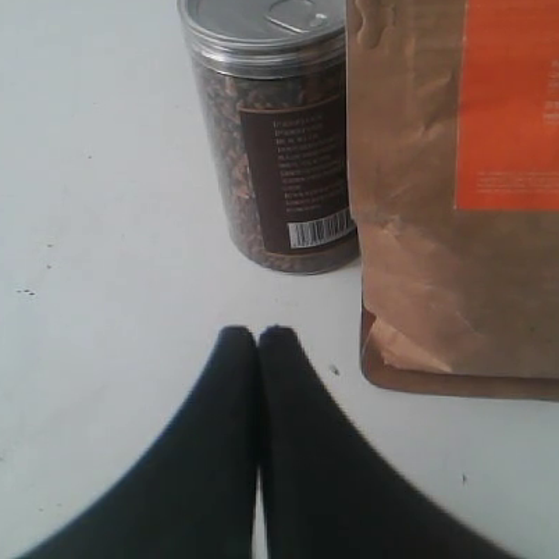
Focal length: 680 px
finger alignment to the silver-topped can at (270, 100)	right by 7 mm, up by 19 mm
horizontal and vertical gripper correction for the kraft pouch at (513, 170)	right by 74 mm, up by 10 mm
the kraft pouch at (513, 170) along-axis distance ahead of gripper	83 mm
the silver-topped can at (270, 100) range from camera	238 mm
